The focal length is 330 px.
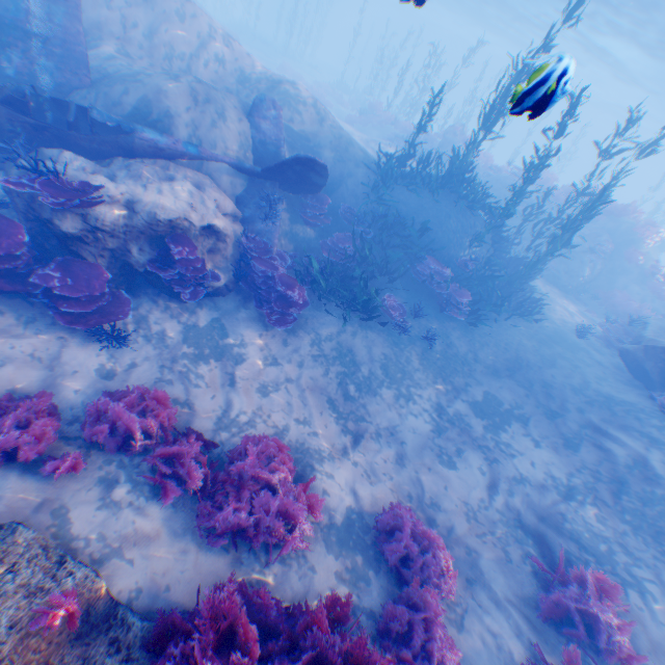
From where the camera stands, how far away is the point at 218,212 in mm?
8227

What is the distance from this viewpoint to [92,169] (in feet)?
23.9

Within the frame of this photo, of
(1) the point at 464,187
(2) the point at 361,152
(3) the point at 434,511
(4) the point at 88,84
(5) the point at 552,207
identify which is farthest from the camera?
(5) the point at 552,207

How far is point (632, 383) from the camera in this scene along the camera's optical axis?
10555 mm

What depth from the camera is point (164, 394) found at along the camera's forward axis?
607 cm

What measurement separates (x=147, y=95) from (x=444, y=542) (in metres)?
12.5

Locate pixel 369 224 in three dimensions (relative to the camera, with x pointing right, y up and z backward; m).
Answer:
(1.29, 3.77, -11.65)

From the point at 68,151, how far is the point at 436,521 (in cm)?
1174

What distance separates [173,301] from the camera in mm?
8094

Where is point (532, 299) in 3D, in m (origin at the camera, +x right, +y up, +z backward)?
(8.33, 1.36, -13.84)

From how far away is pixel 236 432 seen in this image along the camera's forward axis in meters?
6.59

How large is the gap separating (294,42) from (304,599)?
82.3m

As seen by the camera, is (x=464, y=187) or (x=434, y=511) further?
(x=464, y=187)

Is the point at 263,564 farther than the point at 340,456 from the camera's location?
No

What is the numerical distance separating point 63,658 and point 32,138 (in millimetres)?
9703

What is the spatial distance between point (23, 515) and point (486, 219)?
1537cm

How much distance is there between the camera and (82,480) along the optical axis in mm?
4668

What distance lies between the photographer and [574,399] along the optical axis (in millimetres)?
9383

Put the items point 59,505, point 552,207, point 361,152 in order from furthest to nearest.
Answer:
1. point 552,207
2. point 361,152
3. point 59,505

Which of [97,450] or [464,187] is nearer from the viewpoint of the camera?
[97,450]

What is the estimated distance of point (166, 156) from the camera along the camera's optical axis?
855 centimetres

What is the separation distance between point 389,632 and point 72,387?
6.49m

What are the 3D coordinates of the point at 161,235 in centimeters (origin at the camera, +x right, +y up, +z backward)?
(-373, 212, -726)
